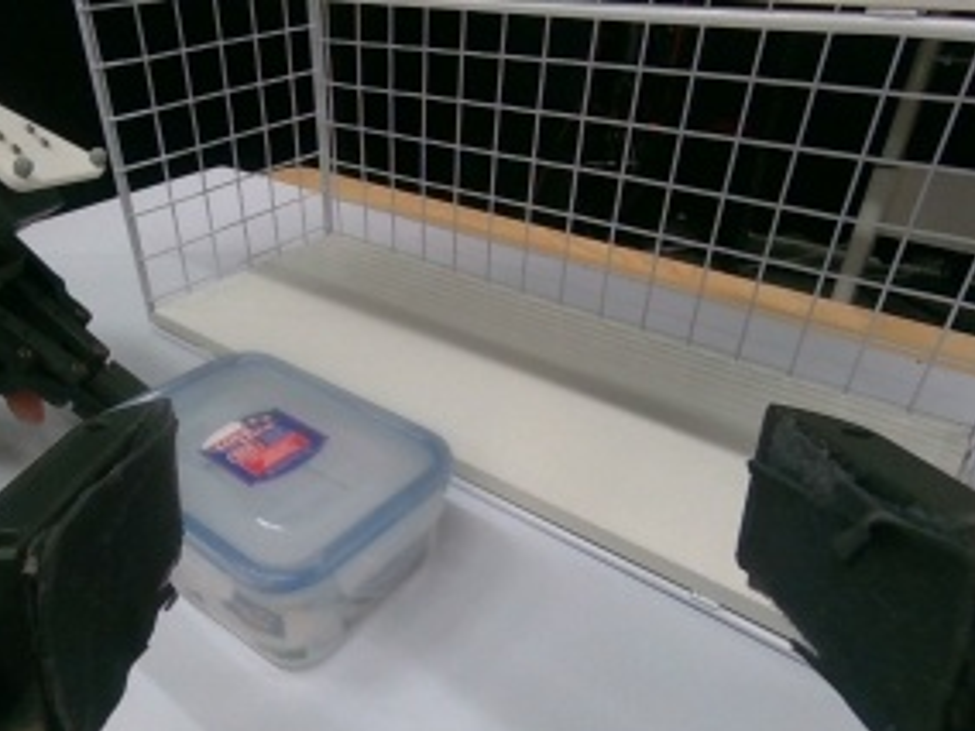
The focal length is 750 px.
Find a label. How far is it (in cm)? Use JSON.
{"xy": [262, 444], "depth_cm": 26.8}
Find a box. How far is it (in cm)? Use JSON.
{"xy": [314, 475], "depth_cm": 25.3}
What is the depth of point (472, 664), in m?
0.249
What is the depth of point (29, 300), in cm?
30.7
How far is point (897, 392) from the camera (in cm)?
36.8
